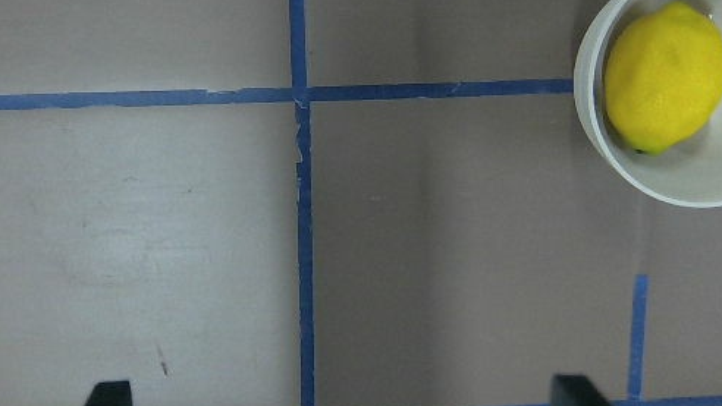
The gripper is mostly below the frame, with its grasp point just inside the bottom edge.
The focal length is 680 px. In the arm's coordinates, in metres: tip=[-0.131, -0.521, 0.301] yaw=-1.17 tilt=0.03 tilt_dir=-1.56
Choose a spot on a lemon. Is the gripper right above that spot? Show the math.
Lemon: pixel (662, 78)
Where the gripper would land: (291, 175)
Error right in the image ≈ 0.221 m
Error up in the image ≈ 0.063 m
Image right, in the arm's axes = (cos(yaw), sin(yaw)) = (cos(-1.17), sin(-1.17)) = (0.390, -0.921)
Image up, in the arm's axes = (-sin(yaw), cos(yaw)) = (0.921, 0.390)
Move = error right · image right + error up · image up = 0.221 · (0.390, -0.921) + 0.063 · (0.921, 0.390) = (0.144, -0.179) m
Target = tip + move = (-0.131, -0.521) + (0.144, -0.179) = (0.013, -0.700) m
Length of the move = √(0.144² + (-0.179)²) = 0.230 m
Lined up (within 0.02 m)? 0.230 ≥ 0.02, so no
